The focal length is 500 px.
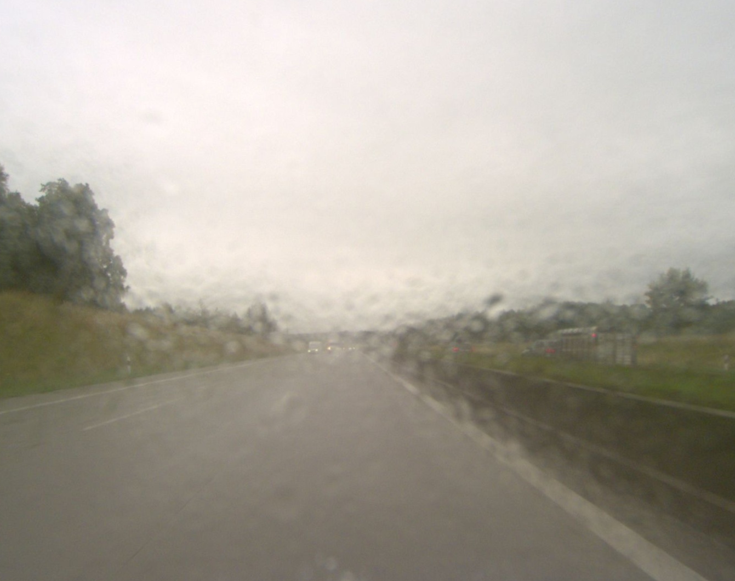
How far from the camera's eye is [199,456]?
7.24 m

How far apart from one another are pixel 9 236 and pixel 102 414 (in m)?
43.6

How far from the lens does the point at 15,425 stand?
1094cm

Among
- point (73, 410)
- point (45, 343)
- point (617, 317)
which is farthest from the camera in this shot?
point (617, 317)

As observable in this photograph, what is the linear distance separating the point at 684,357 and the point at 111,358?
42529mm

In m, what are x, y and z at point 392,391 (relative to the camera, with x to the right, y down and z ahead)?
(0.75, 3.27, 15.66)

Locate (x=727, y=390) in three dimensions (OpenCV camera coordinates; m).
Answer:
(4.78, 1.37, 6.77)

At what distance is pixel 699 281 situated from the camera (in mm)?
64109

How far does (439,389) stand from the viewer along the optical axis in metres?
15.0

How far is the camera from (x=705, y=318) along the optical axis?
65.8 m

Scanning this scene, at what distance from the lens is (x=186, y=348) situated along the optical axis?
49.5 meters

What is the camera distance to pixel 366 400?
44.1 ft

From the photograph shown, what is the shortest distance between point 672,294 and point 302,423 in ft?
224

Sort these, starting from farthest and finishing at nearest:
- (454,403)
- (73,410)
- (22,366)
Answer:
(22,366)
(73,410)
(454,403)

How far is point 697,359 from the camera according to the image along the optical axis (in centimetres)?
3743

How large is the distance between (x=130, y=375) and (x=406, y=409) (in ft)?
67.8

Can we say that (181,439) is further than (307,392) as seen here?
No

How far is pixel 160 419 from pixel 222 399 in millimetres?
4000

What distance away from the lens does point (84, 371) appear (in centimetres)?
2718

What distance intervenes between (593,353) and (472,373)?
15.1m

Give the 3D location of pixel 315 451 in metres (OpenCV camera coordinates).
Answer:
(-0.81, 2.47, 7.35)

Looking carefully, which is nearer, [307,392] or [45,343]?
[307,392]

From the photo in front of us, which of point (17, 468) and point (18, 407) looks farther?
point (18, 407)
